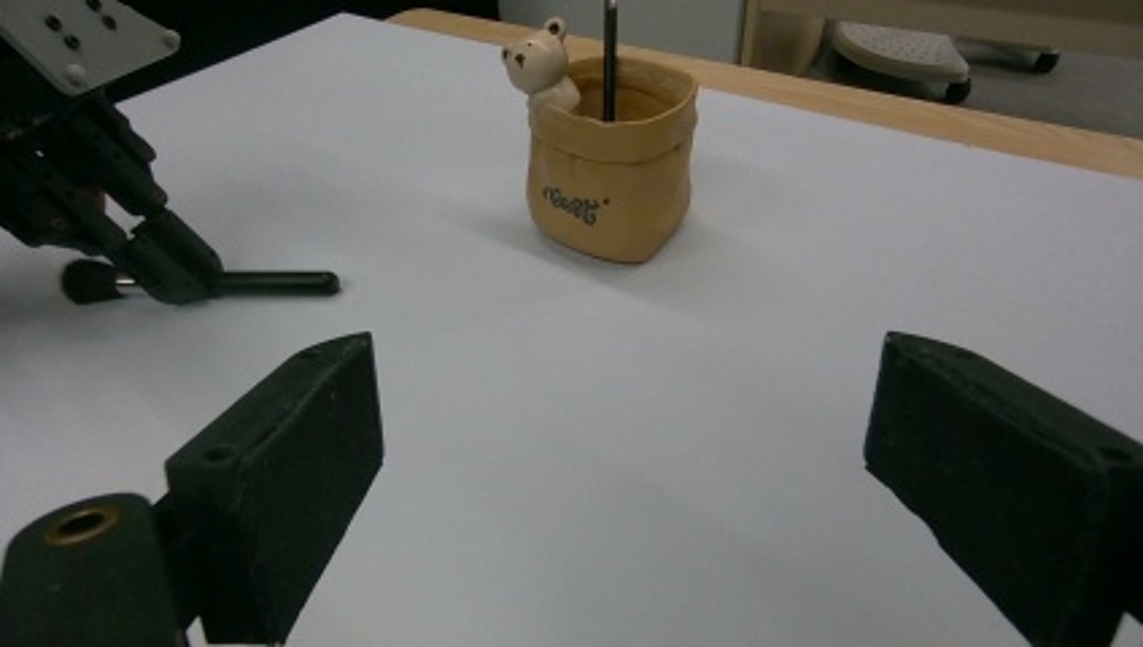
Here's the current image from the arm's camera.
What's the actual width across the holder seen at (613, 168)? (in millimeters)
around 75mm
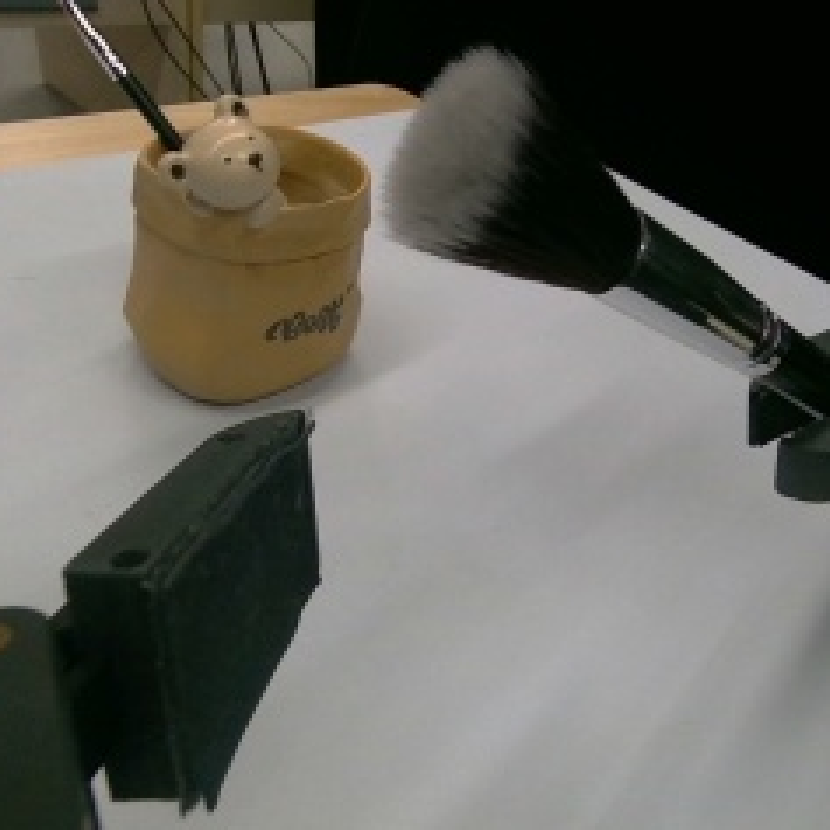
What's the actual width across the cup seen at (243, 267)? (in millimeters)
around 74mm
